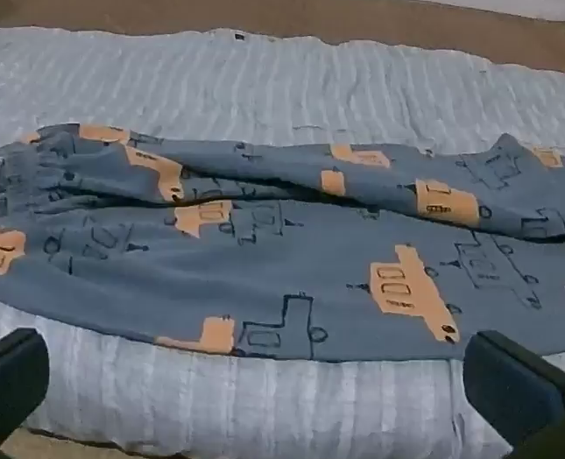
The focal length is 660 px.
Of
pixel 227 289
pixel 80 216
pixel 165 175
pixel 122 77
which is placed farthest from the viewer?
pixel 122 77

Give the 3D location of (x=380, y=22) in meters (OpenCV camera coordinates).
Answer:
(0.208, -0.431, 1.304)

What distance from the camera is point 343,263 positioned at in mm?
390

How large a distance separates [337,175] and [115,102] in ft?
0.943

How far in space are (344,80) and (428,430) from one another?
517 mm

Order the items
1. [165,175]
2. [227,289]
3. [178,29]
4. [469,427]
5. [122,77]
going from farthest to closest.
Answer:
[178,29], [122,77], [165,175], [227,289], [469,427]

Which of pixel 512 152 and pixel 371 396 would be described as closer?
pixel 371 396

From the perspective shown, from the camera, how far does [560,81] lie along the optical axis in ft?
2.632

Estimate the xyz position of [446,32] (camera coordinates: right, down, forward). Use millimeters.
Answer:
(347, -408, 1291)

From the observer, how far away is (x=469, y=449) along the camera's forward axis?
0.295m

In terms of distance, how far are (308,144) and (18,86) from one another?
324 millimetres

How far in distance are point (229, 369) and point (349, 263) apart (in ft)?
0.395

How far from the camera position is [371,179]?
1.471 feet

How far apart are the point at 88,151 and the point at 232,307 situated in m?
0.178

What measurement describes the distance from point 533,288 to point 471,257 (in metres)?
0.049

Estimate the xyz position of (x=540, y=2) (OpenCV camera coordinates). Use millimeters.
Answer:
(702, -599, 1573)

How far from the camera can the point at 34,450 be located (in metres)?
0.292

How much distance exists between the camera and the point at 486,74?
775 millimetres

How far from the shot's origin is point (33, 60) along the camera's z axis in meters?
0.711

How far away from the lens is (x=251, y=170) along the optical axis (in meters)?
0.452

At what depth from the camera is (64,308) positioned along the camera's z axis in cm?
30.6

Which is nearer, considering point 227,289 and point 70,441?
point 70,441

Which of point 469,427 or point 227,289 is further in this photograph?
point 227,289
